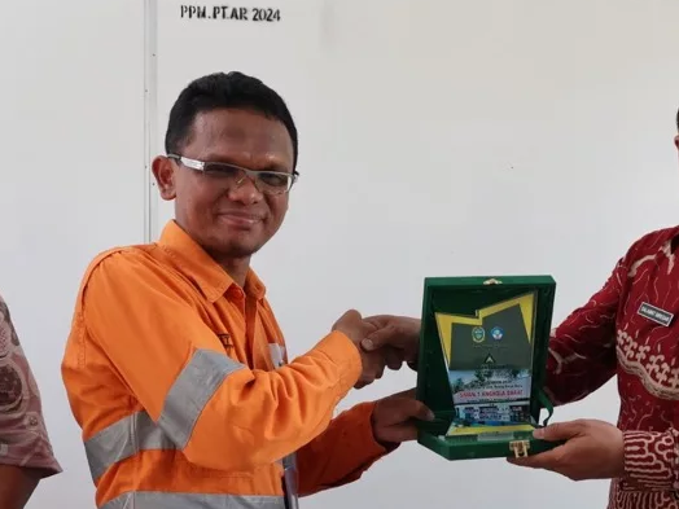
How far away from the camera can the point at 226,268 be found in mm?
2310

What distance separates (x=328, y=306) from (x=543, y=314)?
4.53 ft

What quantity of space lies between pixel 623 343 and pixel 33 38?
7.18ft

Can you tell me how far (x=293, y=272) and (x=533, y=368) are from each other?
1.38 metres

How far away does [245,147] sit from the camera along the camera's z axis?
2218 millimetres

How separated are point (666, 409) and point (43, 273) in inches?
84.6

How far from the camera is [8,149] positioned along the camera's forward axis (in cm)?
359

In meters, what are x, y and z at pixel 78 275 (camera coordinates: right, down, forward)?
(-0.82, 0.07, 3.60)

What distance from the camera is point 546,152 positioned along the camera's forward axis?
372cm

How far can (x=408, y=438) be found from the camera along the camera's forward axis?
2480 mm

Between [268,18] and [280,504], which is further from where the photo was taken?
[268,18]

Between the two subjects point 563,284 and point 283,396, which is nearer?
point 283,396

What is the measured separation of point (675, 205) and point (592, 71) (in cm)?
55

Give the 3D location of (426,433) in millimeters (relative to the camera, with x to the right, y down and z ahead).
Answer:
(195, 396, 2414)

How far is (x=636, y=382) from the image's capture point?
7.47 ft

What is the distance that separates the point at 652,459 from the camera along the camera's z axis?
6.57 ft

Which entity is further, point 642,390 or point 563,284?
point 563,284

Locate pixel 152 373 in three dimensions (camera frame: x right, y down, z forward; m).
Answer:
(-0.34, 0.22, 2.05)

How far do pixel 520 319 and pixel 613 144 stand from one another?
1.56 meters

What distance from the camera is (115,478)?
7.09 feet

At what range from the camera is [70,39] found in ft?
11.8
